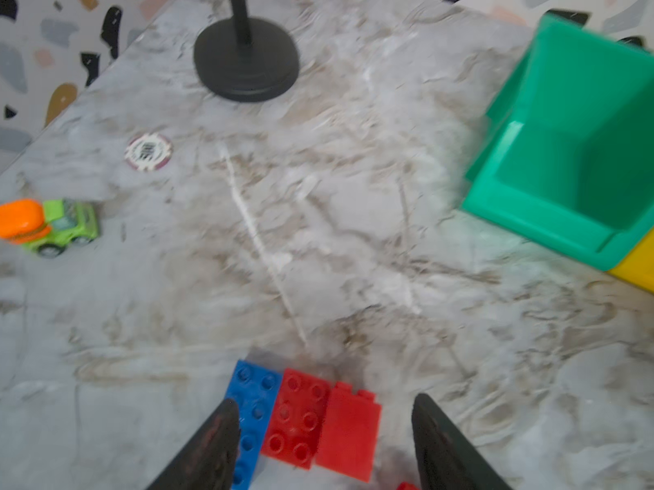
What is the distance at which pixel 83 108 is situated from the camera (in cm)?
27.3

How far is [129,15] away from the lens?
1.213ft

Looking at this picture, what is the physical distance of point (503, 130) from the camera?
208 mm

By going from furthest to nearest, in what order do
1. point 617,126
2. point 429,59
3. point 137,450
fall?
point 429,59
point 617,126
point 137,450

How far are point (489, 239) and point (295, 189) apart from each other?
18.3cm

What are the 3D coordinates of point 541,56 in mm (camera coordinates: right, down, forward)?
(176, -144, 231)

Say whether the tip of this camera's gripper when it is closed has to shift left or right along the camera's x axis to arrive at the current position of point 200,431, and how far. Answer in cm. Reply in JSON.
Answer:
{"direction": "left", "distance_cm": 3.4}

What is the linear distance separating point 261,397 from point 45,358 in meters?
0.156

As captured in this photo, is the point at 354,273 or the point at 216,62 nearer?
the point at 354,273

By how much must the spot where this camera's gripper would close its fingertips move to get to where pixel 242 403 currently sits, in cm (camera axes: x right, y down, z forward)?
(-5.2, 3.9, 7.5)

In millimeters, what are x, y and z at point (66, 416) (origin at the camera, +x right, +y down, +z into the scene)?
(-171, 105, 174)

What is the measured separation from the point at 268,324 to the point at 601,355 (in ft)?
0.872

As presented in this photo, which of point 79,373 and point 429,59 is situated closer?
point 79,373

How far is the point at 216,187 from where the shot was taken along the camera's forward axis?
25.0 centimetres

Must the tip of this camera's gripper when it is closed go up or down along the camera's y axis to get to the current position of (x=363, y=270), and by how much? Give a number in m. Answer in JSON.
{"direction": "up", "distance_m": 0.033}

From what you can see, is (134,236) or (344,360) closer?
(344,360)

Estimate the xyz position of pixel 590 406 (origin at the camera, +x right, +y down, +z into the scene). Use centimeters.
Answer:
(19.7, 11.3, 20.2)

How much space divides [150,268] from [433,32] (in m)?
0.422

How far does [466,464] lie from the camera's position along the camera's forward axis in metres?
0.061

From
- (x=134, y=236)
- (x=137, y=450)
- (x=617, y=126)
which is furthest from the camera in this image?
(x=617, y=126)

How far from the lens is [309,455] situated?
0.526 feet

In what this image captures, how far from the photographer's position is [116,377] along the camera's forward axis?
0.606 feet

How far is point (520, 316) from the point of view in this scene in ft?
0.738

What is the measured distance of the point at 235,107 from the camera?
29.0 cm

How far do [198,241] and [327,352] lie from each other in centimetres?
13.5

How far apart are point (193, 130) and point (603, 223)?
37.1 centimetres

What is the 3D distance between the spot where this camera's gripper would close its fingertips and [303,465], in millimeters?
96
